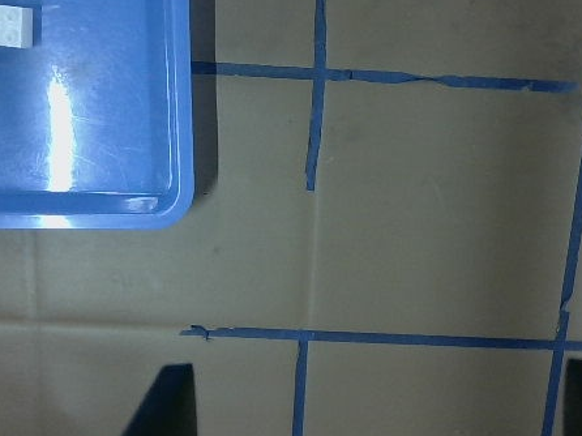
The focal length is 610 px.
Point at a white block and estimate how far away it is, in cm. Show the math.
Pixel: (5, 24)
Opposite edges: (4, 45), (9, 6)
Size in the image = √((9 − 4)² + (45 − 6)²) = 39 px
Physical size ≈ 3.1 cm
Distance = focal length × physical size / size in the image = 610 × 3.1 / 39 = 48.5 cm
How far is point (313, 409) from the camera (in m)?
0.566
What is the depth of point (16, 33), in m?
0.477
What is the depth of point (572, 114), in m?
0.521
